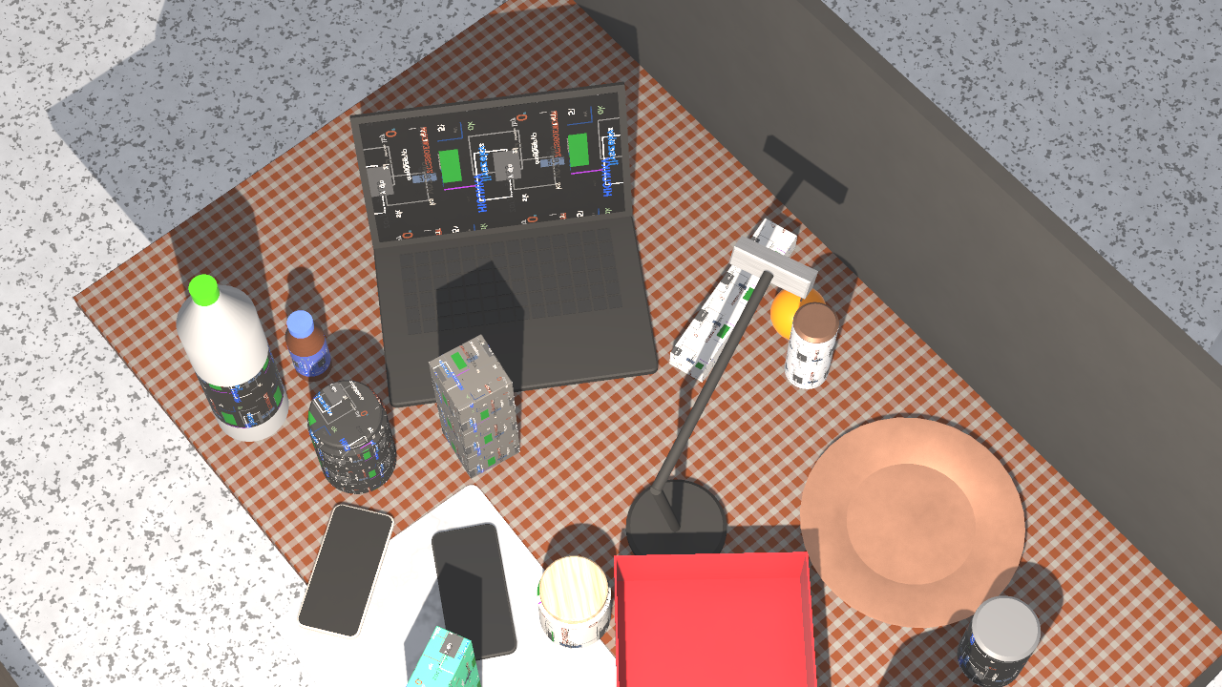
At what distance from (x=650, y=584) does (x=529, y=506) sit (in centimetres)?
17.2

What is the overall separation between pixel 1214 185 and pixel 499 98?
1586mm

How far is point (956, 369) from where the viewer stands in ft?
7.70

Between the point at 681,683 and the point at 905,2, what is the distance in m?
1.75

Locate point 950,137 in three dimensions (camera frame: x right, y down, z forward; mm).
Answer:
(353, -214, 2023)

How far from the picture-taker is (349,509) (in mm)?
2263

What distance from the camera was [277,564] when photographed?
3056 mm

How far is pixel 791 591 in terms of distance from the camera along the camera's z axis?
222.3cm

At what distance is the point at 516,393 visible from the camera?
2.34m

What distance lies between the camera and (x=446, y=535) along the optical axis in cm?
224.8

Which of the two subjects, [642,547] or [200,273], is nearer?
[642,547]

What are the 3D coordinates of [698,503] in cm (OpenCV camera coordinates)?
(10.1, 18.6, 225.7)

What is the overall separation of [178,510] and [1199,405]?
1732 mm

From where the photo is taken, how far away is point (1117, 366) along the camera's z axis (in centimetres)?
203.0

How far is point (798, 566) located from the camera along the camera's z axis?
2.19m

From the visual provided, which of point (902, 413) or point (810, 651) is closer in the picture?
point (810, 651)

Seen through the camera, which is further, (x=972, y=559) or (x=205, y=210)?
(x=205, y=210)
